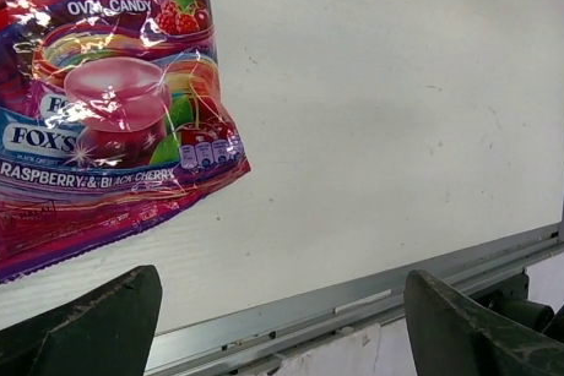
fingertip plane to the packet @ (70, 33) (millimetres): 96
L/R of the packet @ (70, 33) w.r.t. gripper: left
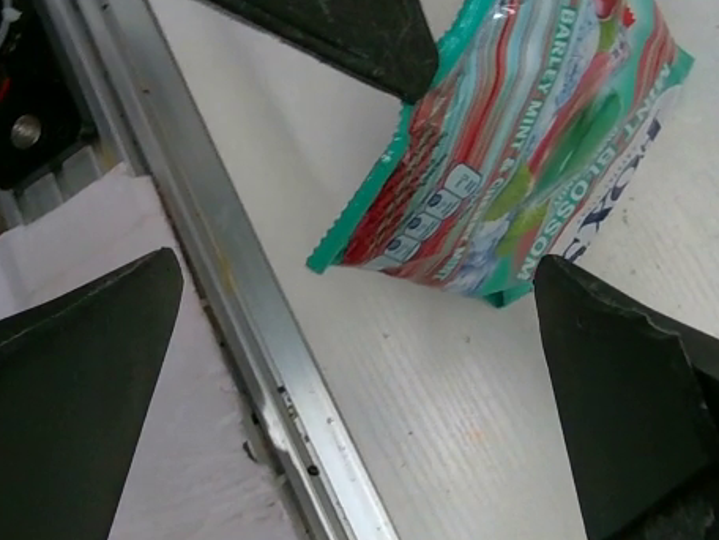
fingertip plane to the packet @ (502, 171) (millimetres): 42
L/R of the packet @ (502, 171) w.r.t. gripper: right
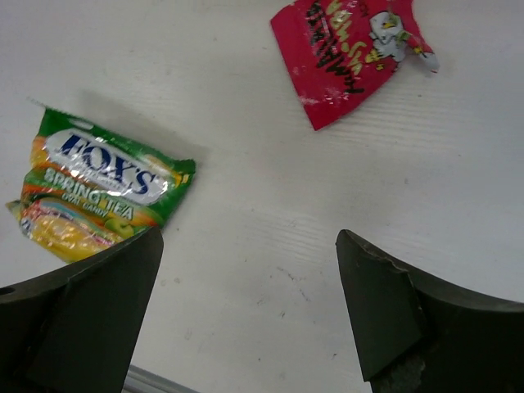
fingertip plane to the tiny red foil pouch @ (342, 47) (millimetres): 126
L/R of the tiny red foil pouch @ (342, 47) w.r.t. gripper: right
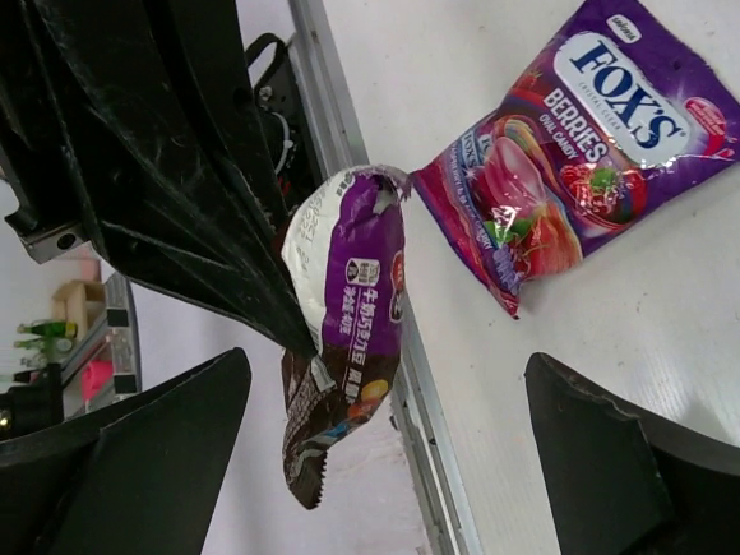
fingertip plane to the purple packet @ (619, 119) (millimetres): 162
L/R of the purple packet @ (619, 119) w.r.t. gripper: right
